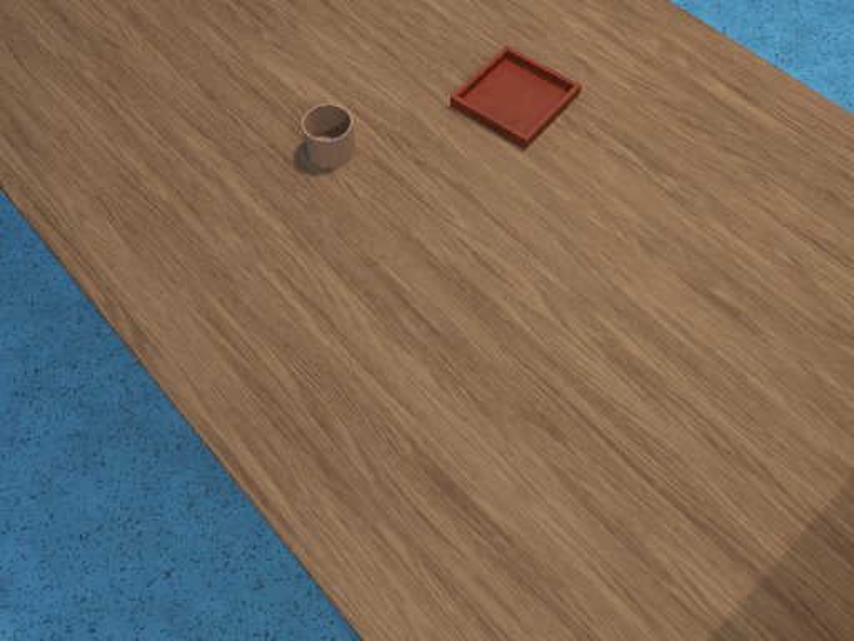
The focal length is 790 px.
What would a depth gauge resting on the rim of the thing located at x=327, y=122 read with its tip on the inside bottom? approximately 43 mm
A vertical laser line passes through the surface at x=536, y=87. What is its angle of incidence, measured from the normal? approximately 0°
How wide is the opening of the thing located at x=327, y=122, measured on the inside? approximately 56 mm
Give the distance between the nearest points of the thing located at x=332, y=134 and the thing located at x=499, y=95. approximately 135 mm
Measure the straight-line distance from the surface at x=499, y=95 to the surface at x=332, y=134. approximately 221 mm
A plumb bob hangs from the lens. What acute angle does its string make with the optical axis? approximately 30°
